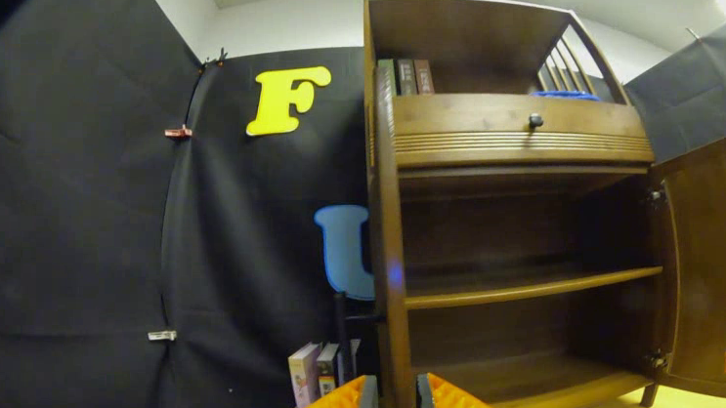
Measure how far point (558, 170) and point (604, 159) are from each other. Give it in cm. Answer in a sentence.
Answer:
That's roughly 10.6 centimeters.
what depth is point (558, 170) at
Give it in cm. Answer in a sentence.
Answer:
I'd say 46.7 centimeters.
How far away from the viewer does point (352, 101) sit? Give it in cm. Tell me briefly.
Answer:
103.8 centimeters, roughly.
Are the camera and point (477, 253) separated by more than 40 centimeters?
Answer:
Yes.
Work out how far point (424, 110) is from the camera's viewpoint. Give it in cm. Answer in a sentence.
Answer:
Point (424, 110) sits about 51.7 centimeters away.
Depth to point (604, 159), please. Give it in cm. Tell me briefly.
Answer:
Around 44.5 centimeters.
